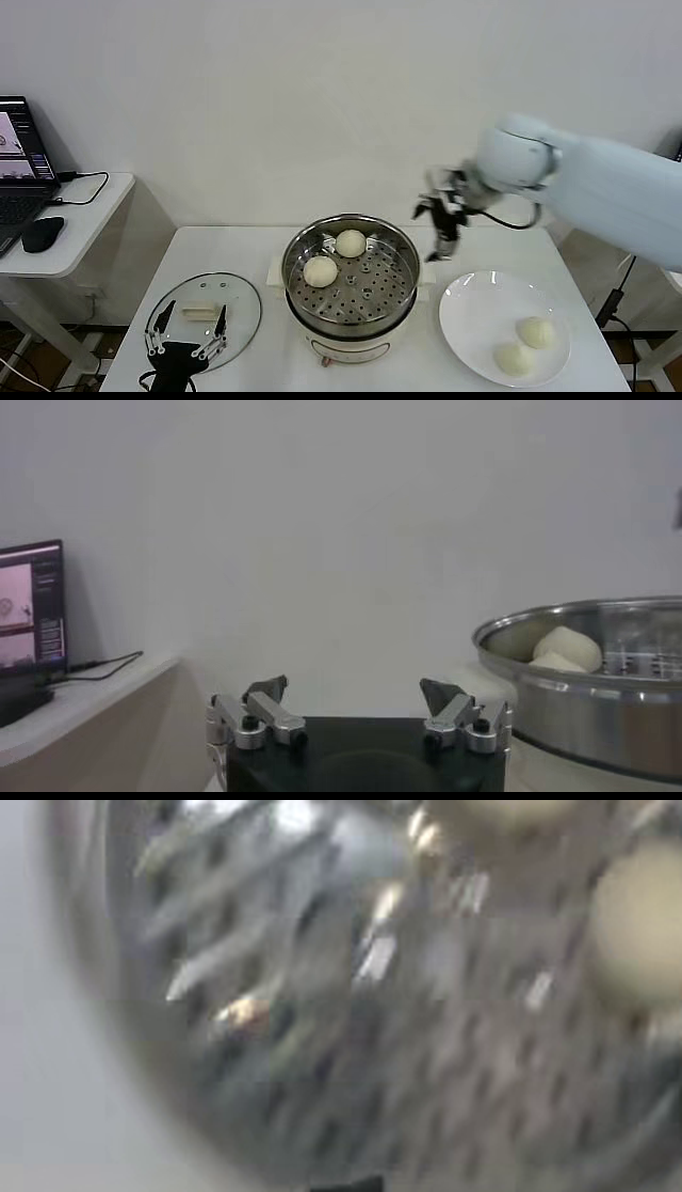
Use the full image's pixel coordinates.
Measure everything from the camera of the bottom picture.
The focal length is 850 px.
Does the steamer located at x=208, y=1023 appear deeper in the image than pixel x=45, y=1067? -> no
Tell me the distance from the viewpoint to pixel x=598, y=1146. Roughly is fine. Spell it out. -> thirty-six centimetres
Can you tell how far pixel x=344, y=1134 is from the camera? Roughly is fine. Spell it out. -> thirty-five centimetres
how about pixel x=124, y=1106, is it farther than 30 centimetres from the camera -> yes
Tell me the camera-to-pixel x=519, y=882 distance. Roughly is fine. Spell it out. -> thirty-seven centimetres
